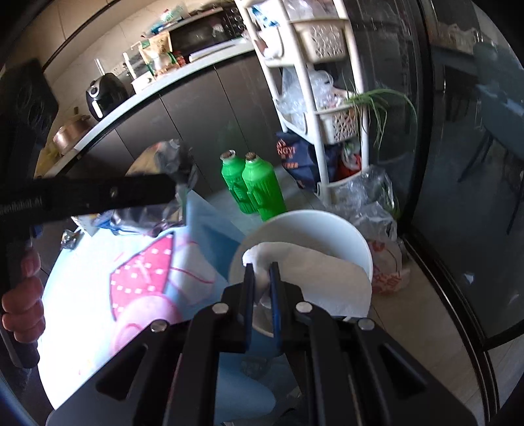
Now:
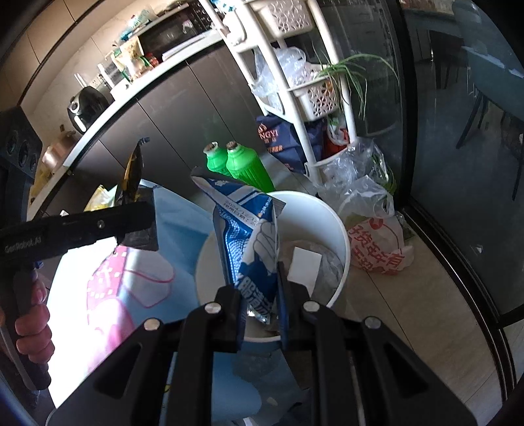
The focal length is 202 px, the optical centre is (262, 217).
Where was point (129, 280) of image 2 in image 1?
[178, 279]
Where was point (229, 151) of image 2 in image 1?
[247, 162]
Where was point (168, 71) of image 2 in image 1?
[194, 72]
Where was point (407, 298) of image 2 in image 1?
[400, 318]
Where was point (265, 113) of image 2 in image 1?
[285, 129]
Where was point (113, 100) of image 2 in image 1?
[133, 91]
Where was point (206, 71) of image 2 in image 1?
[232, 79]
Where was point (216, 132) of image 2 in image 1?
[230, 139]
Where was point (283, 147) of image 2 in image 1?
[299, 165]
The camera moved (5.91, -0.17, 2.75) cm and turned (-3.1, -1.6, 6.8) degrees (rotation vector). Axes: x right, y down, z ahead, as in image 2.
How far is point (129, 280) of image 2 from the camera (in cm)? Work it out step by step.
In image 1: (178, 279)
Lens distortion: too large to triangulate
Estimated depth ≈ 15.8 cm
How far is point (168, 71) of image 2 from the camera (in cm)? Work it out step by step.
In image 1: (194, 72)
Lens distortion: too large to triangulate
Estimated depth ≈ 68.8 cm
